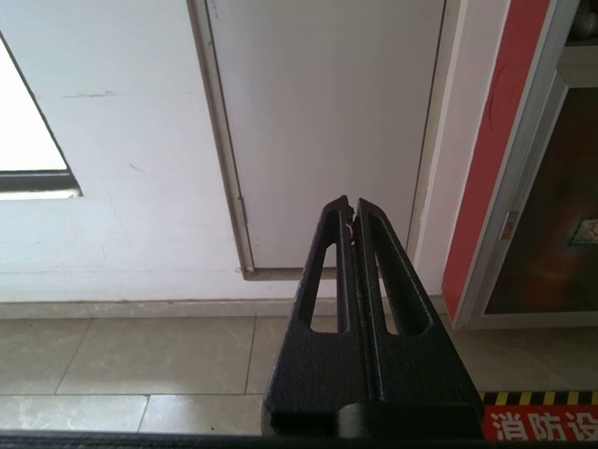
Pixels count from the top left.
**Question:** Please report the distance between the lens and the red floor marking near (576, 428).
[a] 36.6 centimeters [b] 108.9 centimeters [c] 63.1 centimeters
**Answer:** [b] 108.9 centimeters

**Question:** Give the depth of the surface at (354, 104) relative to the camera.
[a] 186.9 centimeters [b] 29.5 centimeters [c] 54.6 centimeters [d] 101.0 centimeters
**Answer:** [d] 101.0 centimeters

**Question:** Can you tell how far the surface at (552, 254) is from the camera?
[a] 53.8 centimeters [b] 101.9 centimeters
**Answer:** [b] 101.9 centimeters

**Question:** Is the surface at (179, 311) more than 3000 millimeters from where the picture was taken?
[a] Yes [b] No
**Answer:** [b] No

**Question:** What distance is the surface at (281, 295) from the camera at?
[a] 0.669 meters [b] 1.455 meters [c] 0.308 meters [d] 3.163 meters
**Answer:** [b] 1.455 meters

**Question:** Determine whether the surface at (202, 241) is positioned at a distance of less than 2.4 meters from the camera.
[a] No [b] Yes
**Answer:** [b] Yes

